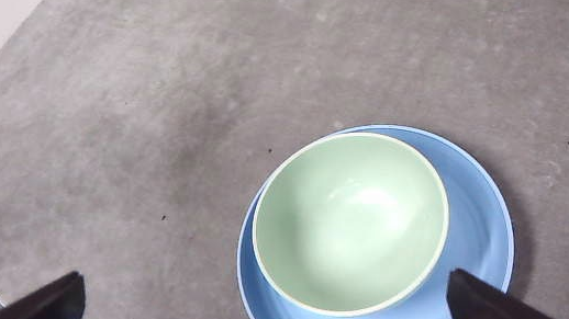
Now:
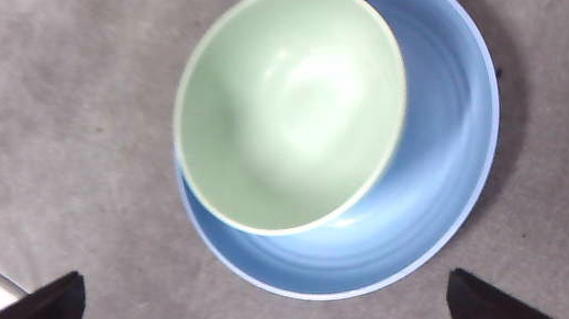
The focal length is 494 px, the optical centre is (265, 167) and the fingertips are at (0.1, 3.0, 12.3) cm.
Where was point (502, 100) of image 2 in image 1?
[513, 251]
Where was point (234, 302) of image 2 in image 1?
out of view
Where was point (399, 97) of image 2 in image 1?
[439, 232]
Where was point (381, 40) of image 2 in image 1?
[432, 184]
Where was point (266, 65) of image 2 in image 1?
[331, 188]
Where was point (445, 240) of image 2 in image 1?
out of view
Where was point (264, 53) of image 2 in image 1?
[332, 179]
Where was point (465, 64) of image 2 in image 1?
[487, 217]
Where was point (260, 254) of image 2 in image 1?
out of view
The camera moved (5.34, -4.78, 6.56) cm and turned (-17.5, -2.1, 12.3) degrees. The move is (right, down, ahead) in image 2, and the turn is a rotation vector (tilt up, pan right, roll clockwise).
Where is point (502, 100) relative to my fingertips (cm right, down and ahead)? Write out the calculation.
Match in image 1: (513, 251)
Lens distortion: small
Without the rotation = (513, 251) rotated by (17.5, 2.1, -12.3) degrees = (535, 41)
Shift in y = 41 - 100 = -59 px
Pixels from centre = 41 - 167 = -126 px
Depth = (focal length × move down - pixels from centre × move ahead) / shift = (494 × (-4.78) - (-126) × 6.56) / (-59) = (-2361.32 - (-826.56)) / (-59) = -1534.76 / (-59) = 26.0 cm
Right of the camera = (x - centre x) × depth / focal length = (502 - 265) × 26.0 / 494 = 12.5 cm
Down from the camera = (y - centre y) × depth / focal length = (100 - 167) × 26.0 / 494 = -3.5 cm
Offset = (right, down, depth) - fingertips = (12.5, -3.5, 26.0) - (0.1, 3.0, 12.3) = (12.4, -6.5, 13.7) cm
If I closed now, would that point be between the fingertips? no
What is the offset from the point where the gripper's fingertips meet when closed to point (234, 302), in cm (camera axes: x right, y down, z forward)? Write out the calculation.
Match in image 1: out of view, so can't triangulate
Depth ≈ 32.6 cm
Right of the camera = (x - centre x) × depth / focal length = (234 - 265) × 32.6 / 494 = -2.0 cm
Down from the camera = (y - centre y) × depth / focal length = (302 - 167) × 32.6 / 494 = 8.9 cm
Offset = (right, down, depth) - fingertips = (-2.0, 8.9, 32.6) - (0.1, 3.0, 12.3) = (-2.1, 5.9, 20.3) cm
If I closed now, would that point be between the fingertips? no
